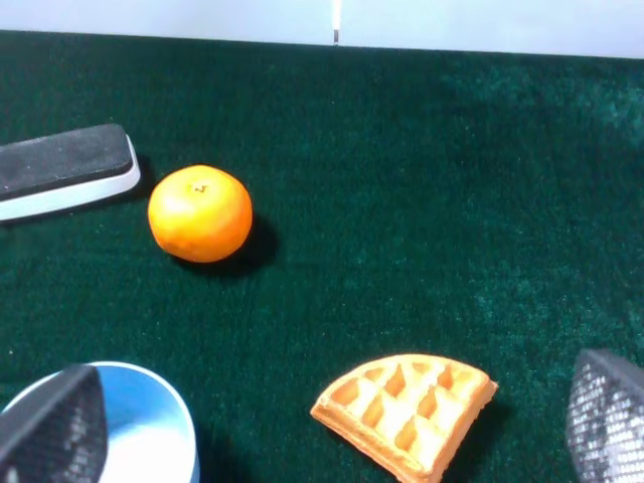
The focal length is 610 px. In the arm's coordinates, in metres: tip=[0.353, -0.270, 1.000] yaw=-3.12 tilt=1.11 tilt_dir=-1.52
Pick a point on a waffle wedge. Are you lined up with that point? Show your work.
Waffle wedge: pixel (409, 413)
Going straight down, the gripper lands: below the picture
Gap right in the picture: about 0.042 m
Gap up in the picture: about 0.104 m
Picture right, in the arm's axes = (cos(yaw), sin(yaw)) = (cos(-3.12), sin(-3.12)) = (-1.000, -0.022)
Picture up, in the arm's axes = (-sin(yaw), cos(yaw)) = (0.022, -1.000)
Move = gap right * picture right + gap up * picture up = 0.042 * (-1.000, -0.022) + 0.104 * (0.022, -1.000) = (-0.040, -0.105) m
Target = tip + move = (0.353, -0.270) + (-0.040, -0.105) = (0.313, -0.375) m
Length of the move = sqrt((-0.040)^2 + (-0.105)^2) = 0.112 m
Lined up (within 0.02 m)? 0.112 >= 0.02, so no
